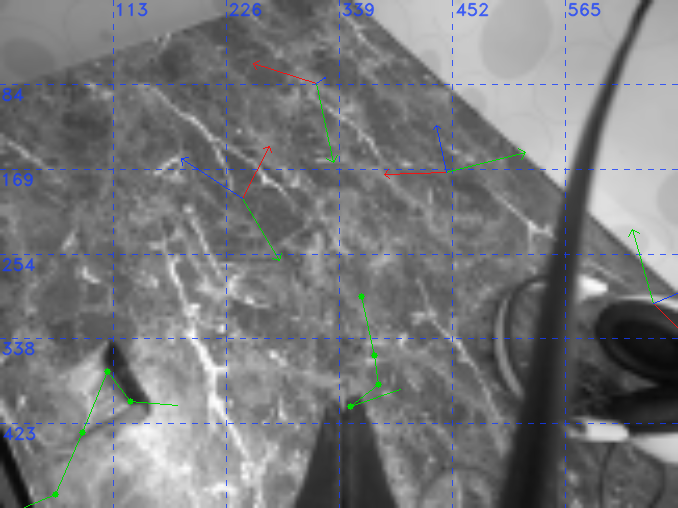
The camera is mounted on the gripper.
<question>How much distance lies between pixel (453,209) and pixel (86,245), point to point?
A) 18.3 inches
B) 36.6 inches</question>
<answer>A)</answer>
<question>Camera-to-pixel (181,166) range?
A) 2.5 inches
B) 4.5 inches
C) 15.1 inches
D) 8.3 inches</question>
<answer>C)</answer>
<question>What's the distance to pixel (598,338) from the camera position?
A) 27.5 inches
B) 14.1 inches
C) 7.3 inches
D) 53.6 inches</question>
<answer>B)</answer>
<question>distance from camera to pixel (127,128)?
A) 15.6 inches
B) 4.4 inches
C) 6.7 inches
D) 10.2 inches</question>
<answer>A)</answer>
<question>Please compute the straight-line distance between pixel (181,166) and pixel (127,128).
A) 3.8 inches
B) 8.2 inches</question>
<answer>A)</answer>
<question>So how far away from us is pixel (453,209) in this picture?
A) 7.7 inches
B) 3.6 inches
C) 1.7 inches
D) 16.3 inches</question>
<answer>D)</answer>
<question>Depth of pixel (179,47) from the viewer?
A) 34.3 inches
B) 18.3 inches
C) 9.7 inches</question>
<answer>B)</answer>
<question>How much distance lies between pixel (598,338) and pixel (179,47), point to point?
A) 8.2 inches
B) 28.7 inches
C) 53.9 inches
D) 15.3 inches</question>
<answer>B)</answer>
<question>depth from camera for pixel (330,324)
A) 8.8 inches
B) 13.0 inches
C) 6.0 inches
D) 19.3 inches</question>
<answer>B)</answer>
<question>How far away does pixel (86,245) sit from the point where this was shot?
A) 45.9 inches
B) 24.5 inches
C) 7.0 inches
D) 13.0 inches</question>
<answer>D)</answer>
